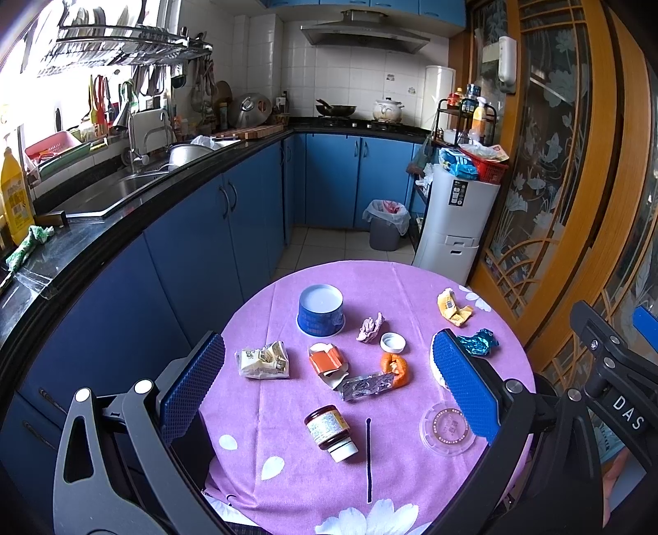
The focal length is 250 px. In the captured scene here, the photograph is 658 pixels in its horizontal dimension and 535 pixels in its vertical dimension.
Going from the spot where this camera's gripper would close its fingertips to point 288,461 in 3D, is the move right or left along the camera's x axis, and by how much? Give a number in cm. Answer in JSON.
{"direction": "left", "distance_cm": 4.7}

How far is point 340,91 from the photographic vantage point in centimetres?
177.6

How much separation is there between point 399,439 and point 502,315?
3.737 feet

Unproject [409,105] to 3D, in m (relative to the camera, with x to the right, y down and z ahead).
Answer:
(0.705, -1.386, 1.800)

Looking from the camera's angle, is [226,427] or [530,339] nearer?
[226,427]

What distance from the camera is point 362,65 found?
1625mm

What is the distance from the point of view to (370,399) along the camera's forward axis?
1.013 feet

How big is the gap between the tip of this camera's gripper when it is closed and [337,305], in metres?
0.262

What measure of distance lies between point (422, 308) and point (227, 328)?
360 mm

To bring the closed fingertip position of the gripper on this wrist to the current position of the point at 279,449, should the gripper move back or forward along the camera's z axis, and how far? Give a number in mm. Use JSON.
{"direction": "forward", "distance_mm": 113}

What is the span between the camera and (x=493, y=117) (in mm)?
997

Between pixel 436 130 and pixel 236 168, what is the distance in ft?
4.503

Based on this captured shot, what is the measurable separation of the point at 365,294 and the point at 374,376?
206mm

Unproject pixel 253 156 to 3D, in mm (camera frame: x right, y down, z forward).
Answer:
(-298, -432, 912)

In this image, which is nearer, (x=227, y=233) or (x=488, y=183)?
(x=227, y=233)

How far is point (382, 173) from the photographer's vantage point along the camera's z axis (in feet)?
5.488

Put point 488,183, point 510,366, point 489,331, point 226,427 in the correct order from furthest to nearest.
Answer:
point 488,183 → point 489,331 → point 510,366 → point 226,427

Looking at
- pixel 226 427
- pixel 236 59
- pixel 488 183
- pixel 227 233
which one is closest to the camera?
pixel 226 427

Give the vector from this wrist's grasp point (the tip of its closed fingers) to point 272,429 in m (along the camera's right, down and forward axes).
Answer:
(-0.070, 0.174, 0.135)

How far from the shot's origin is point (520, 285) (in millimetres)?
947

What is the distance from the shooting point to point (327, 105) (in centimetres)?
152.8

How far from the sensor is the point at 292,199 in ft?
5.731

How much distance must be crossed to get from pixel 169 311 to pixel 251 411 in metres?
0.325

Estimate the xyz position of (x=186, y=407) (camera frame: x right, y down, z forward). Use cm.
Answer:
(-5.0, 5.0, 6.8)

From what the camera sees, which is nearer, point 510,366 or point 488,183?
point 510,366

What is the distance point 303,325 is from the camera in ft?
1.318

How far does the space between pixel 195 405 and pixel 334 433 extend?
0.704 ft
